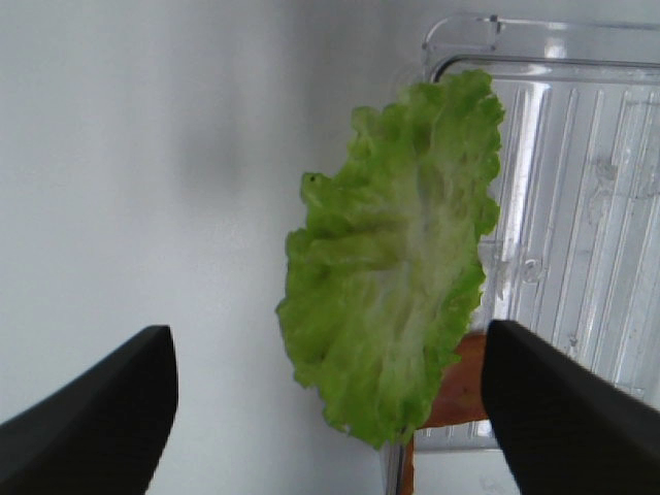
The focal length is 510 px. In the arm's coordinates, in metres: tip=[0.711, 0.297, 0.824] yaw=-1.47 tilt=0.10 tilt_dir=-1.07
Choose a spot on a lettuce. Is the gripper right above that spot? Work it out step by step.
Lettuce: at (398, 259)
Spot straight below the gripper: (321, 329)
Offset right in the image ~ 0.023 m
Offset up in the image ~ 0.013 m
Image right, in the arm's axes = (cos(yaw), sin(yaw)) = (cos(-1.47), sin(-1.47)) = (0.101, -0.995)
Image up, in the arm's axes = (-sin(yaw), cos(yaw)) = (0.995, 0.101)
Move = offset right * image right + offset up * image up = 0.023 * (0.101, -0.995) + 0.013 * (0.995, 0.101) = (0.015, -0.022) m
New position = tip + move = (0.711, 0.297) + (0.015, -0.022) = (0.726, 0.275) m
Length of the move = sqrt(0.015**2 + (-0.022)**2) = 0.027 m
Lined up (within 0.02 m)? 0.027 >= 0.02, so no
